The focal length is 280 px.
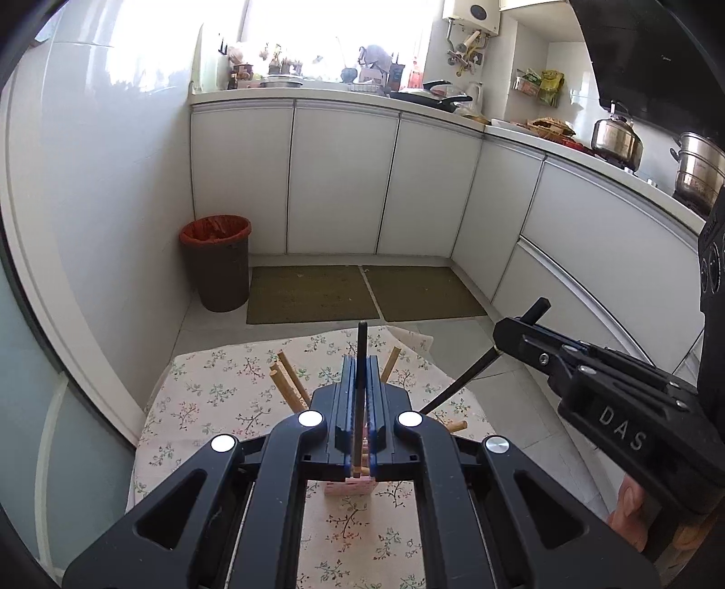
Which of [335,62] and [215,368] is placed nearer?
[215,368]

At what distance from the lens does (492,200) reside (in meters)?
1.020

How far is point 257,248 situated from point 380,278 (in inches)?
22.27

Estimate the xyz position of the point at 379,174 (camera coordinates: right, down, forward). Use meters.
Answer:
(0.068, -0.487, 1.044)

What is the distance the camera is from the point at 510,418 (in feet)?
2.398

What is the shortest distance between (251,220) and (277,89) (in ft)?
1.742

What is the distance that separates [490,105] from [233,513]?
1817 millimetres

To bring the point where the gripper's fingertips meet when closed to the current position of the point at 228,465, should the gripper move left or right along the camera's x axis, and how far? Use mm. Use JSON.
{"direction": "left", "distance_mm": 35}

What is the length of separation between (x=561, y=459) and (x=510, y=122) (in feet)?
5.219

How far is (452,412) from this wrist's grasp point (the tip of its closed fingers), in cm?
40.2

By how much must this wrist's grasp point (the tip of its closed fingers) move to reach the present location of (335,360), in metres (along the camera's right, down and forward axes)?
(-0.050, 0.085, 0.380)

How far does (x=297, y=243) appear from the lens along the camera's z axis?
115.7cm

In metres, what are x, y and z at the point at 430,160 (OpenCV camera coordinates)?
(0.279, -0.565, 1.041)

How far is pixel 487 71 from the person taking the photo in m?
1.156

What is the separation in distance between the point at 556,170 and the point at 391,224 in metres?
0.730

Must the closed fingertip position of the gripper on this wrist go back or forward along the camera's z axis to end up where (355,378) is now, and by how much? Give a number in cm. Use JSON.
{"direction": "back", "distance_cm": 2.4}

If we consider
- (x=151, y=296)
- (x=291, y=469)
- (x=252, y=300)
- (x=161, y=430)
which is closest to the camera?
(x=291, y=469)

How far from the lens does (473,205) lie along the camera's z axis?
114.9cm

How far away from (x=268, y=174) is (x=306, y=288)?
0.487 meters

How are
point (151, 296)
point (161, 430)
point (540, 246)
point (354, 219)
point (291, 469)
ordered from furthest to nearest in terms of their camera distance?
point (354, 219) → point (540, 246) → point (151, 296) → point (161, 430) → point (291, 469)

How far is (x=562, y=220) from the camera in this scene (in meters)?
0.694

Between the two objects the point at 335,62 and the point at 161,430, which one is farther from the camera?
the point at 335,62

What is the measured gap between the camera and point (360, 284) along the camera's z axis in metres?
1.214

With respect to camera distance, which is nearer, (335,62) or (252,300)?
(252,300)

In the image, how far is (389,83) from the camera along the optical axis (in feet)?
3.985

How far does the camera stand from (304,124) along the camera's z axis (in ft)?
2.820

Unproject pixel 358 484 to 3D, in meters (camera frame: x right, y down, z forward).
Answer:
(-0.006, 0.225, 0.281)
